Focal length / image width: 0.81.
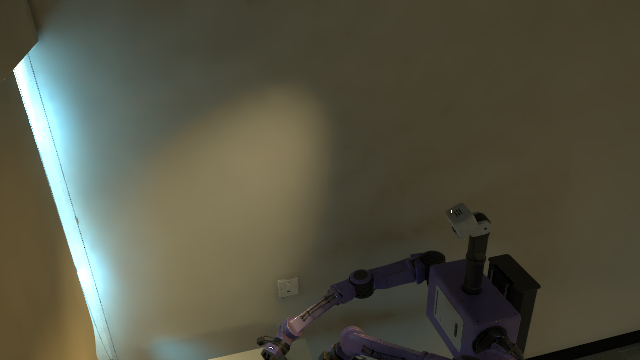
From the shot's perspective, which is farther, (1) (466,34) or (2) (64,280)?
(1) (466,34)

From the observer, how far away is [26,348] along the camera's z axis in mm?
1274

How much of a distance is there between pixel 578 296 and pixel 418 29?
1791 mm

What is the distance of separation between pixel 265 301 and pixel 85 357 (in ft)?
2.36

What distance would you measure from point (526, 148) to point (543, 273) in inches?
29.72

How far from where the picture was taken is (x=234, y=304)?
2.18m

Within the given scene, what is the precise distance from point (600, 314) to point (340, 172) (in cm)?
187.3

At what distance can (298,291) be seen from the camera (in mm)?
2223

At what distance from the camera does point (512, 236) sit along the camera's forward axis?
7.995 feet

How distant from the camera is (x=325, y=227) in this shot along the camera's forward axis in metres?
2.13

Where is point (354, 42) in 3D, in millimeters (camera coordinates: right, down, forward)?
(119, -475, 1808)

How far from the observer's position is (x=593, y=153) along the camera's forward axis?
233.7 centimetres

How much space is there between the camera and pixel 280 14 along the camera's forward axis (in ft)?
5.57

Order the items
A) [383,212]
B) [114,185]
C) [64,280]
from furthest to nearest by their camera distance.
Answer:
[383,212] > [114,185] > [64,280]

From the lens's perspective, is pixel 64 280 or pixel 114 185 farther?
pixel 114 185

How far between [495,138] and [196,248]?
1.28 meters

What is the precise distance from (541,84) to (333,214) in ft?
3.22

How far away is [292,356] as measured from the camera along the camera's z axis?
210.4 cm

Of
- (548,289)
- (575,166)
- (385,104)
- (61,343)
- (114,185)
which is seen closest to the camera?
(61,343)

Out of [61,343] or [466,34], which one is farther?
[466,34]

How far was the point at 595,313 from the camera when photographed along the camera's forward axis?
9.436ft

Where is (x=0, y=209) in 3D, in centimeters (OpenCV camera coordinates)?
(-76.6, 7.1, 125.4)

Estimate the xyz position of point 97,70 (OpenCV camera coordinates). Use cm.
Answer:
(-69.2, -34.1, 162.6)
